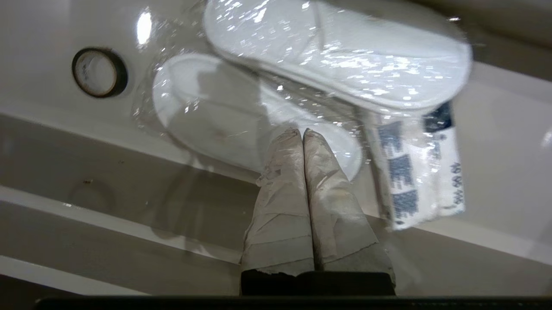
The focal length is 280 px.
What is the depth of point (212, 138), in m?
0.323
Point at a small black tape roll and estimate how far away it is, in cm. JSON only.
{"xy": [100, 74], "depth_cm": 35.0}
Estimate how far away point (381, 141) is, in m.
0.314
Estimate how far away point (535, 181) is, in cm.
35.0
